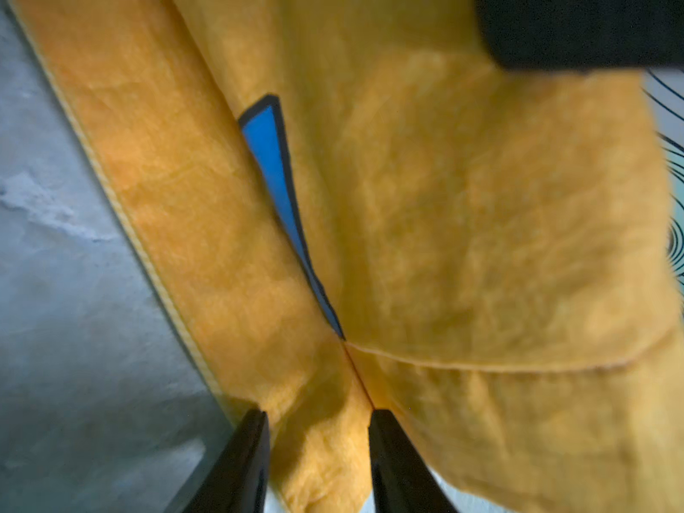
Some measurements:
A straight line from the pillowcase at (468,221) to point (627,366) would be 1.5 inches long.
Measured from the camera, the farther of the pillowcase at (468,221) and point (197,412) is point (197,412).
distance from point (652,456) to point (6,425) is roughly 5.5 inches
Going straight from point (600,365) to point (579,137) covers 1.5 inches.
